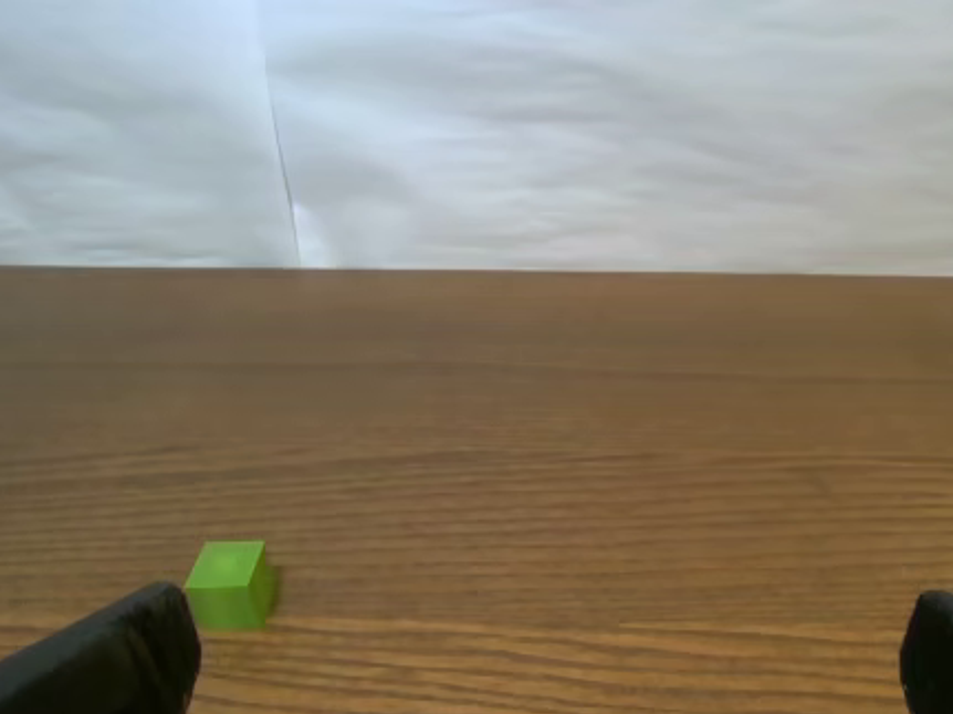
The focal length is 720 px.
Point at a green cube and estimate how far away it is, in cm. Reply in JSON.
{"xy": [231, 584], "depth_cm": 29.2}
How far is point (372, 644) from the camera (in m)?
0.299
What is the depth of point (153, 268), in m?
0.625
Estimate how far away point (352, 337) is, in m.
0.522
